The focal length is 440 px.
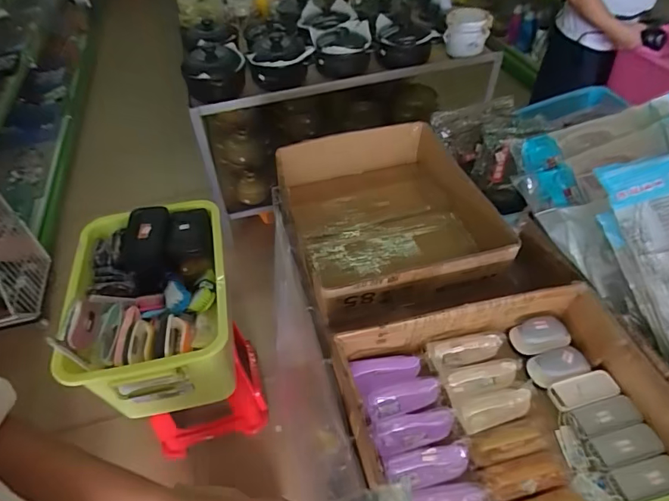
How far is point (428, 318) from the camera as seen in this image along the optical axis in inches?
31.86

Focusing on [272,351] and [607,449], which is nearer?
[607,449]

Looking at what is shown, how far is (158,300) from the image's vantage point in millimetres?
1056

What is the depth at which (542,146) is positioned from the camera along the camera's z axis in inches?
38.84

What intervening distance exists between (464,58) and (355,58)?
1.331 feet

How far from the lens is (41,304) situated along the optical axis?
1875mm

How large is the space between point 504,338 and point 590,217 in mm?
286

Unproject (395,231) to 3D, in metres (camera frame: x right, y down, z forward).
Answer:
(0.155, -0.049, 1.127)

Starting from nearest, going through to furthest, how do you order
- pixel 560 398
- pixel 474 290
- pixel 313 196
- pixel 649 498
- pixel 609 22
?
pixel 649 498 < pixel 560 398 < pixel 474 290 < pixel 313 196 < pixel 609 22

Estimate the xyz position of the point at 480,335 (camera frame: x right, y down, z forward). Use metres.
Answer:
(0.278, 0.163, 0.856)

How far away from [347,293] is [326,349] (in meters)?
0.13

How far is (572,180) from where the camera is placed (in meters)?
0.94

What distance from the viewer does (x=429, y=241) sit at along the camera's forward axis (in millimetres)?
1109

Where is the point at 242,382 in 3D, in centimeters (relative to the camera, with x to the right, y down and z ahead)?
(-29.9, 42.8, 140.1)

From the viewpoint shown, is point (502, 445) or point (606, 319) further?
point (606, 319)

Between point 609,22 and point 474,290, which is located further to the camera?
point 609,22

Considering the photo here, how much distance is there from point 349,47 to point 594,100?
0.80 metres

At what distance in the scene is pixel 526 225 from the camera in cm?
94.4

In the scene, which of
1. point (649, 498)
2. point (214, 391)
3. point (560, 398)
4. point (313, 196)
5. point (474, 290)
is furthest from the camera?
point (313, 196)

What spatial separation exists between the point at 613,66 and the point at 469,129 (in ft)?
3.02

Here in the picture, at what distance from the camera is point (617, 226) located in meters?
0.82

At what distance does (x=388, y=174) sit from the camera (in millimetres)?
1232

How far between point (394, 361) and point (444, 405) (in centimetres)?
11.3
